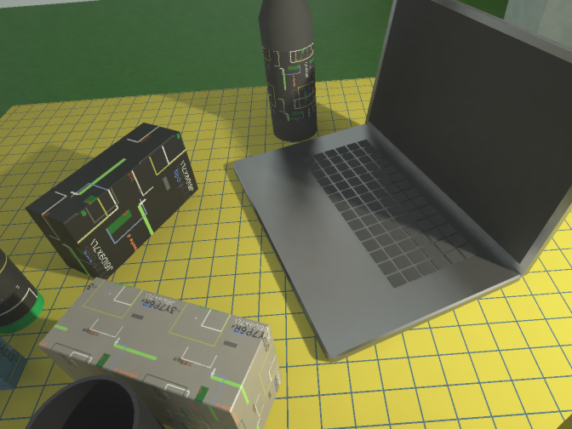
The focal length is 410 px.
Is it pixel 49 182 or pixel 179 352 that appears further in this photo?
pixel 49 182

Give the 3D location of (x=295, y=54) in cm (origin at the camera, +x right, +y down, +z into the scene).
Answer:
(1.5, -22.6, 57.5)

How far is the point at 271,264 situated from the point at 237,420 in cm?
21.8

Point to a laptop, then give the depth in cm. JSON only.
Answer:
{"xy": [438, 173], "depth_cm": 52.6}

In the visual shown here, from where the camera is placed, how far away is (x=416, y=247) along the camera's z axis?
0.471 meters

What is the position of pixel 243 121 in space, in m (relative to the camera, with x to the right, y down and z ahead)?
(-0.076, -0.167, 0.735)

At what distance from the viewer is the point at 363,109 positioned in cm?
73.0

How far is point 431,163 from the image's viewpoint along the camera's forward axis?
1.757 feet

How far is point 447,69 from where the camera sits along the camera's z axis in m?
0.482

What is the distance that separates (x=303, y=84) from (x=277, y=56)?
5.8 cm

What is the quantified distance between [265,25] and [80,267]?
39.2 centimetres

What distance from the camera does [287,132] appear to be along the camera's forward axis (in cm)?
66.4

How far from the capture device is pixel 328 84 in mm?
809

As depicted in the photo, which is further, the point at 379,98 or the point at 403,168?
the point at 379,98

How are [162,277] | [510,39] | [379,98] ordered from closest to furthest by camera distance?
[510,39], [162,277], [379,98]

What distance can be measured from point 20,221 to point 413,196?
545 millimetres

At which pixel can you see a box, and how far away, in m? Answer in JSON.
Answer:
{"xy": [117, 200], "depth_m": 0.478}

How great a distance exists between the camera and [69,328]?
335mm

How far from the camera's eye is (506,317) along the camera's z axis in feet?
1.341
